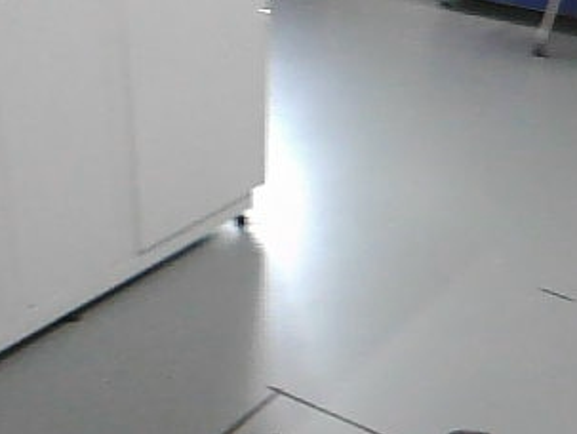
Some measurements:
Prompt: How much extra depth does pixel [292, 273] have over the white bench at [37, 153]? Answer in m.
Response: 0.45 metres

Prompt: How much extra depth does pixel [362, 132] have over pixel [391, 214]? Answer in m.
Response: 0.58 metres

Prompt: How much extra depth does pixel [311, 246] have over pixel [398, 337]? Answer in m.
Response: 0.38 metres

